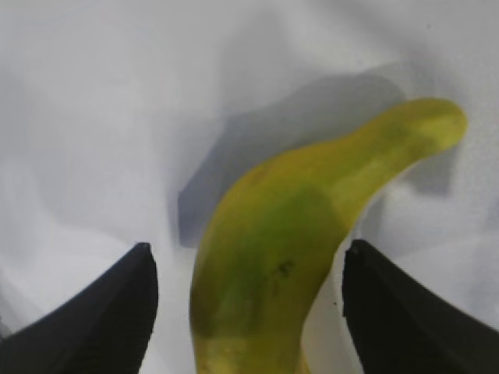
In this camera frame, the fingers aim at the banana once they move up.
